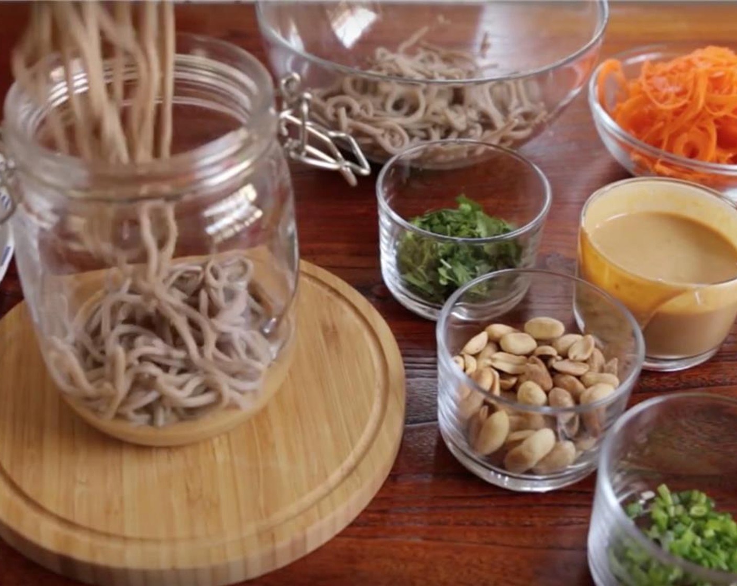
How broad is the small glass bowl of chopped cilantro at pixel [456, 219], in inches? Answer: That'd be about 3.2 inches.
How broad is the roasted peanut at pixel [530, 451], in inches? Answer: That'd be about 0.4 inches.
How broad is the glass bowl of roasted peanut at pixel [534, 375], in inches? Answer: That'd be about 3.3 inches.
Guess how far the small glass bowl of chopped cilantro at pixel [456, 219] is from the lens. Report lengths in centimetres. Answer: About 66.4 centimetres.
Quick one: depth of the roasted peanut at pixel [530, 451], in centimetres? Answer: 56.3 centimetres or so.
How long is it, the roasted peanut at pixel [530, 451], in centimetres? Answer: Approximately 2.2 centimetres.
